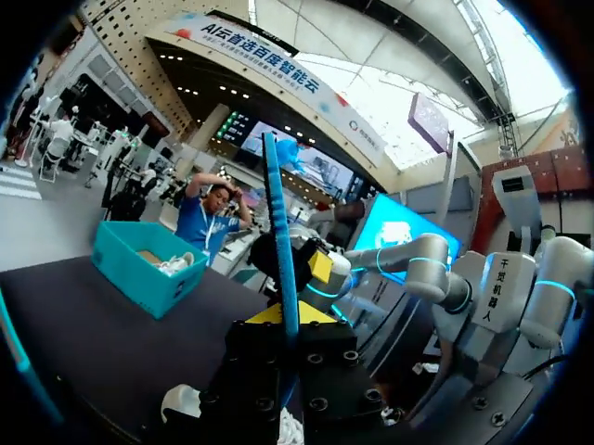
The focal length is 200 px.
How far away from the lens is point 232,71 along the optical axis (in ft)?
13.448

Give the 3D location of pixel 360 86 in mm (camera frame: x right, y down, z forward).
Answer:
(1834, -3934, 4235)

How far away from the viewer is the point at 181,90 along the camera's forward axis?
18.097 feet

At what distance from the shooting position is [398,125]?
440.0 cm

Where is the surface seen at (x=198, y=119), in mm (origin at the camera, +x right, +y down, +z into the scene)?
(-4155, -4648, 6767)

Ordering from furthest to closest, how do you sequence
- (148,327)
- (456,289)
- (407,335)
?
(407,335)
(456,289)
(148,327)

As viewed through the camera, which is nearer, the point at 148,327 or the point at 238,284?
the point at 148,327

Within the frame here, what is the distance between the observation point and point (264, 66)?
165.72 inches

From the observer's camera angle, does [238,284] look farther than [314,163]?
No

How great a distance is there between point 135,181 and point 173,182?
2.724 m

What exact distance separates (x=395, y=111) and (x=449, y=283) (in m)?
5.511

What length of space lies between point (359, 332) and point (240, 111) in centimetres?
766.2

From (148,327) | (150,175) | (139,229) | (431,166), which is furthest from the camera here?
(150,175)

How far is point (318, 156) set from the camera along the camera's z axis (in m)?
6.454

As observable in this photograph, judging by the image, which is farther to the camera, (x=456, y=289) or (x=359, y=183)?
(x=359, y=183)

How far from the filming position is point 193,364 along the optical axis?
1.045ft

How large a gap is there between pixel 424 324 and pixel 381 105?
5333 millimetres

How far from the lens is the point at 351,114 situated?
16.290 feet

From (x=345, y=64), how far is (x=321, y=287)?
230.19 inches

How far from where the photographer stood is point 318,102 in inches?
187.63

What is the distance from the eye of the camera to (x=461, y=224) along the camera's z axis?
2069 millimetres

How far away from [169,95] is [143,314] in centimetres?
873.8

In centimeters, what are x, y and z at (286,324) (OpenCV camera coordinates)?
(-0.4, 4.4, 8.1)
